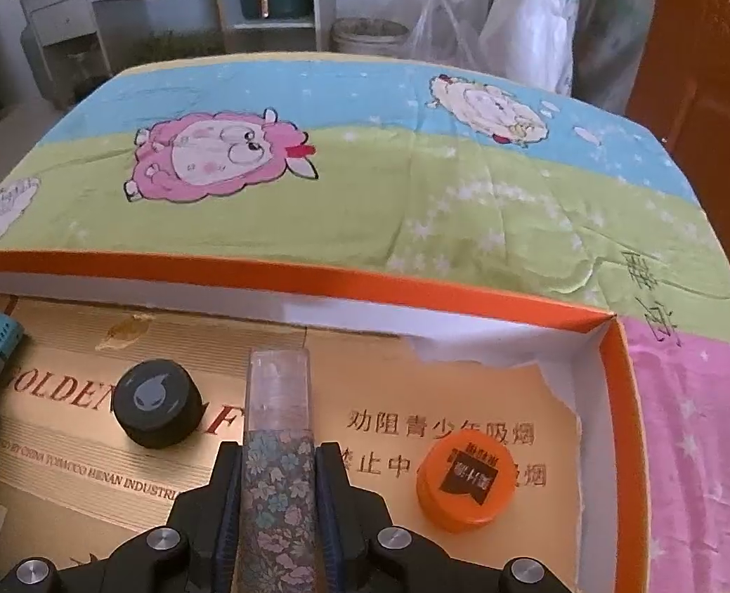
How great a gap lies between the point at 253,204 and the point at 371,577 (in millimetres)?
181

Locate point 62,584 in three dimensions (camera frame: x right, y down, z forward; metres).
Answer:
(-0.052, 0.051, 0.050)

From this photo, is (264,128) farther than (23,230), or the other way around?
(264,128)

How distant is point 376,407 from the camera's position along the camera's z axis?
0.141 metres

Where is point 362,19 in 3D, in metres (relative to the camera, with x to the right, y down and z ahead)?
(0.046, -1.127, 1.509)

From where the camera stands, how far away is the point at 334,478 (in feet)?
0.320

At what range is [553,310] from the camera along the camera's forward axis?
0.458 feet

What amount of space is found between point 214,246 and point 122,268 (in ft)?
0.171

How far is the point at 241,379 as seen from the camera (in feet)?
0.469

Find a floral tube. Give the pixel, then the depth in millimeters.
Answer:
(277, 494), 101 millimeters

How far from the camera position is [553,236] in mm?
213

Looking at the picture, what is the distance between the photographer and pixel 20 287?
0.155 metres

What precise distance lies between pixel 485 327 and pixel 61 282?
169 mm

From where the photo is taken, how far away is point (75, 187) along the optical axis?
8.66 inches

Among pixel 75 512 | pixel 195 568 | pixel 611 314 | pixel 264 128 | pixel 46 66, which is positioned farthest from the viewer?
pixel 46 66

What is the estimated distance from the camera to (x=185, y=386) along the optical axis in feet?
0.419

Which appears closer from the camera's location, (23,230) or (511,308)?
(511,308)

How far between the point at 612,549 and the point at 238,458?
118 mm
